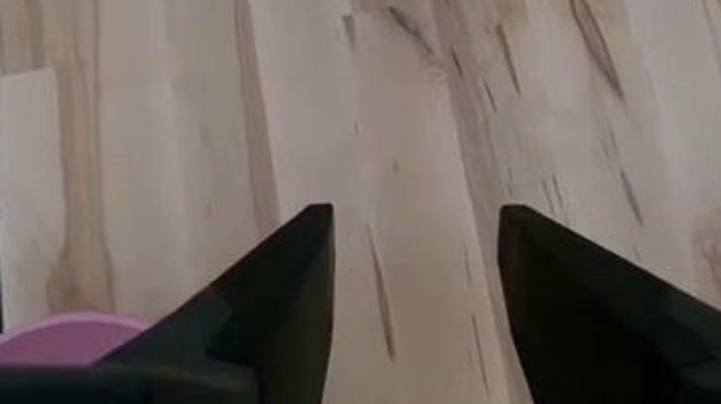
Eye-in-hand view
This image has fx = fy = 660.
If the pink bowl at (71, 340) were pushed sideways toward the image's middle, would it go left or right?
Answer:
right
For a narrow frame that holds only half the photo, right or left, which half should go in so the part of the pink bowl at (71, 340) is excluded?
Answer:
right
